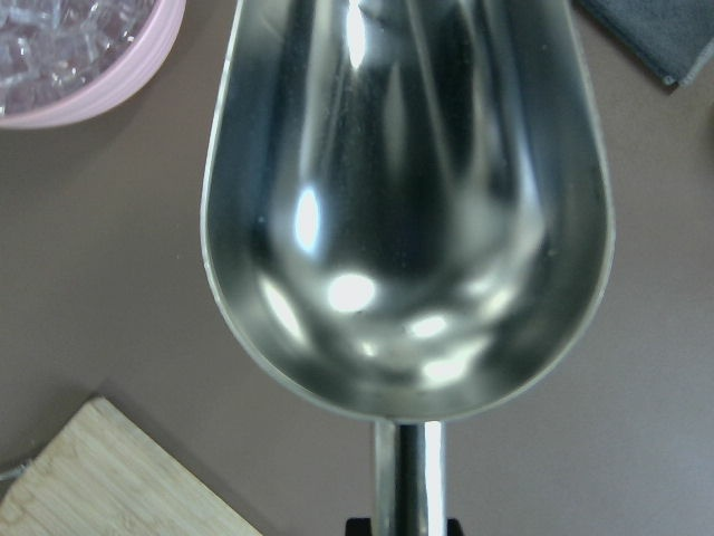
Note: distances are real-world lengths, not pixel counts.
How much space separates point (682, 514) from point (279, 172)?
14.96 inches

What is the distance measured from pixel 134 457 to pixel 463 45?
0.322 m

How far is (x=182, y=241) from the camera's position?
353 millimetres

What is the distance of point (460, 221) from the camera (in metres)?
0.142

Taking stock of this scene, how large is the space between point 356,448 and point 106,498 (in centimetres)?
16.7

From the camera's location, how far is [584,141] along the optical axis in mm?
151

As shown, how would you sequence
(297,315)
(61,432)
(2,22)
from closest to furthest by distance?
(297,315), (2,22), (61,432)

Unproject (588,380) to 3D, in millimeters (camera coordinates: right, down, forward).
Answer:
(157, 78, 352)

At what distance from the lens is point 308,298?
0.136 meters

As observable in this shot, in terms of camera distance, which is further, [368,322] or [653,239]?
[653,239]

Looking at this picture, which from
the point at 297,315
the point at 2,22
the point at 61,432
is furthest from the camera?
the point at 61,432

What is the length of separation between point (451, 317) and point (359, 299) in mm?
25

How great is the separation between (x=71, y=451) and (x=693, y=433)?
0.418 meters

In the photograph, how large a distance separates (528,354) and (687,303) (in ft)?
0.931

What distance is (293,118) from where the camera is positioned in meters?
0.140

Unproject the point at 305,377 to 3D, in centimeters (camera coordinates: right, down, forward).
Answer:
(-1.3, 2.7, 12.5)

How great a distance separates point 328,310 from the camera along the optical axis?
5.34 inches

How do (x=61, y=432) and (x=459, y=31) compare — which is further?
(x=61, y=432)

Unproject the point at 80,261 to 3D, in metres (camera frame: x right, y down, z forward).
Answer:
(-0.190, -0.003, 0.353)

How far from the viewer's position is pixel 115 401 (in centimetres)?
35.4

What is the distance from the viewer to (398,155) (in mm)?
142

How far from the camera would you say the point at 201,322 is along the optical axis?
354 mm

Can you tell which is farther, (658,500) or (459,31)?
(658,500)
